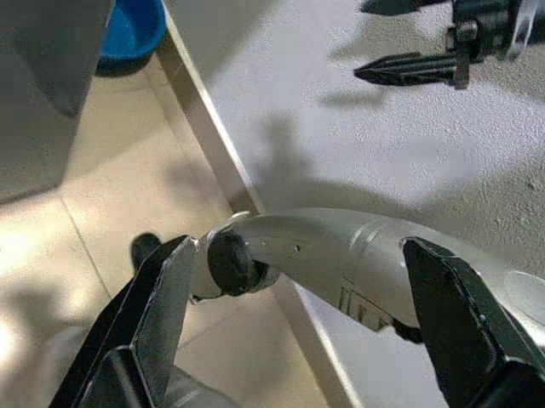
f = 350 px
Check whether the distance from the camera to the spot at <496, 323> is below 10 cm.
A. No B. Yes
B. Yes
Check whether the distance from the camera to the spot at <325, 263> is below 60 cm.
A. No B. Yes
B. Yes
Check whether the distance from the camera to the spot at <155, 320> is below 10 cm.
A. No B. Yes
B. Yes
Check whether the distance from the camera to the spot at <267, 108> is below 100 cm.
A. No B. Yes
B. Yes
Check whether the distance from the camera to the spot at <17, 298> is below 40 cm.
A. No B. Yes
A. No
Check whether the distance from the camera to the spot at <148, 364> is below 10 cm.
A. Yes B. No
A. Yes
